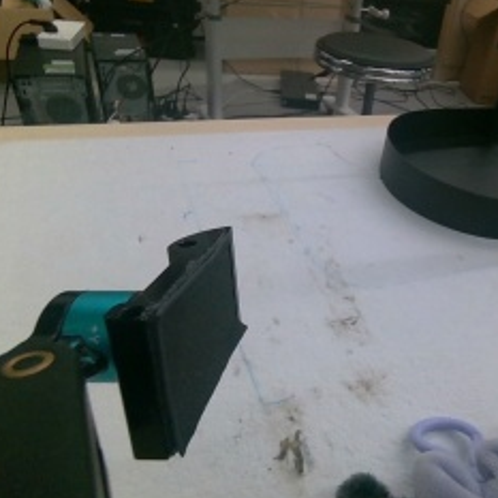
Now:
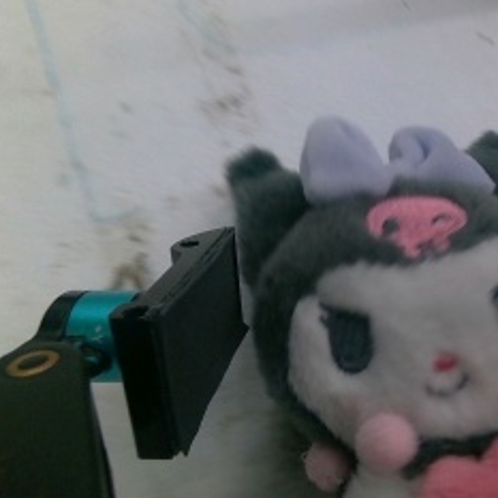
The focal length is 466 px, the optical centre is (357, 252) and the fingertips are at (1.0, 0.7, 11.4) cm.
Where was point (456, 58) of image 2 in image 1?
out of view
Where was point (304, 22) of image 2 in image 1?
[392, 266]
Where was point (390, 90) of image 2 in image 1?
[459, 317]
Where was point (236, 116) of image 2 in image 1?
[354, 331]
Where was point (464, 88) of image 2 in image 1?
out of view
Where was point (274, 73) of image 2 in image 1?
[376, 301]
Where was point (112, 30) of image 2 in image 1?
[261, 266]
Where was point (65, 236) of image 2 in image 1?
[242, 414]
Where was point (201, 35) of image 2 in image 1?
[323, 273]
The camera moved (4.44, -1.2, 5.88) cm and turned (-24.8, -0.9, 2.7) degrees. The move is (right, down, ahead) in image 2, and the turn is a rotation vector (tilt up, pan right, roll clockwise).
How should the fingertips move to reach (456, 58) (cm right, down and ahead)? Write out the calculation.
In image 1: out of view, so can't triangulate
Depth ≈ 19.1 cm
Right of the camera = (x - centre x) × depth / focal length = (456 - 357) × 19.1 / 466 = 4.1 cm
Down from the camera = (y - centre y) × depth / focal length = (58 - 252) × 19.1 / 466 = -8.0 cm
From the fingertips = (right, down, depth) - fingertips = (4.1, -8.0, 19.1) - (1.0, 0.7, 11.4) = (3.1, -8.7, 7.7) cm
Would closing now pinch that exact spot? no
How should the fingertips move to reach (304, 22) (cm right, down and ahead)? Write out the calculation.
In image 1: (392, 266)
Lens distortion: small
With the camera's turn undone = (392, 266) rotated by (24.8, 0.9, -2.7) degrees = (398, 51)
Parallax in x = 398 - 304 = 94 px
Pixels from centre = 398 - 357 = 41 px
Depth = (focal length × move right - pixels from centre × move ahead) / parallax = (466 × 4.44 - 41 × 5.88) / 94 = (2069.04 - 241.08) / 94 = 1827.96 / 94 = 19.4 cm
Right of the camera = (x - centre x) × depth / focal length = (304 - 357) × 19.4 / 466 = -2.2 cm
Down from the camera = (y - centre y) × depth / focal length = (22 - 252) × 19.4 / 466 = -9.6 cm
From the fingertips = (right, down, depth) - fingertips = (-2.2, -9.6, 19.4) - (1.0, 0.7, 11.4) = (-3.2, -10.3, 8.0) cm
Would closing now pinch that exact spot? no
